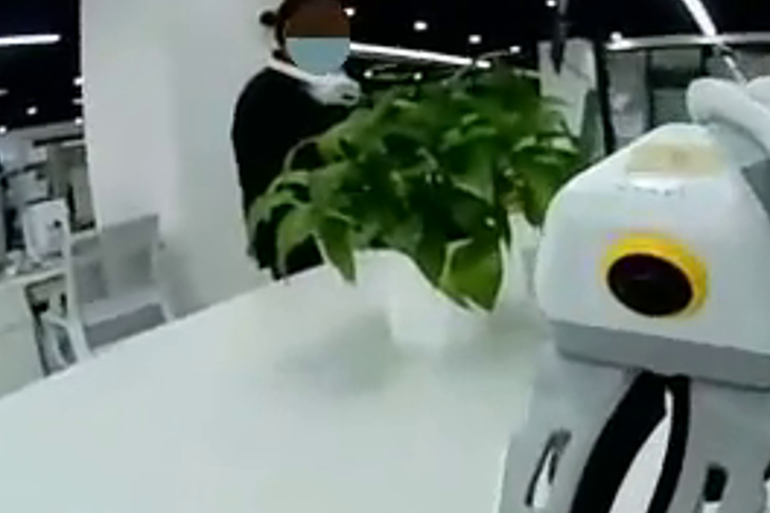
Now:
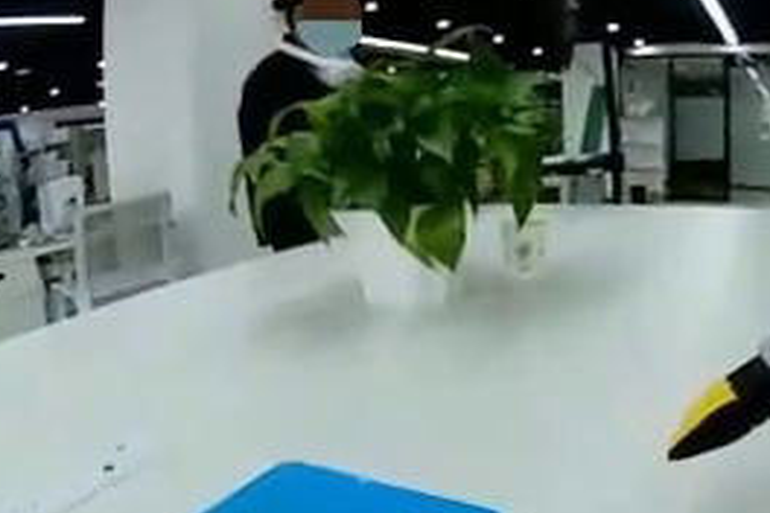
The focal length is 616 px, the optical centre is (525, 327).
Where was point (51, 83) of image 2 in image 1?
[28, 101]
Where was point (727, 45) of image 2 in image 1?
[705, 35]
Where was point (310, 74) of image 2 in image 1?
[303, 91]
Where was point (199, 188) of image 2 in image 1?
[186, 205]
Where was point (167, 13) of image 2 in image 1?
[146, 28]
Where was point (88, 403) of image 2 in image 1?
[120, 474]
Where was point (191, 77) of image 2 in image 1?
[173, 93]
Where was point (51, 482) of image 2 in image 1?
out of view
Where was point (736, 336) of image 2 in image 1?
out of view
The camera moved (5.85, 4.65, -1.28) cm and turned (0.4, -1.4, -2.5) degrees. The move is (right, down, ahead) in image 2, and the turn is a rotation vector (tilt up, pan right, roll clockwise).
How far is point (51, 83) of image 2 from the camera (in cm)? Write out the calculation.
In image 1: (28, 101)
Lens distortion: too large to triangulate
Depth ≈ 423.6 cm
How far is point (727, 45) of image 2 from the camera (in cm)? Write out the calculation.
In image 1: (705, 35)
Lens distortion: too large to triangulate
Depth ≈ 521.5 cm
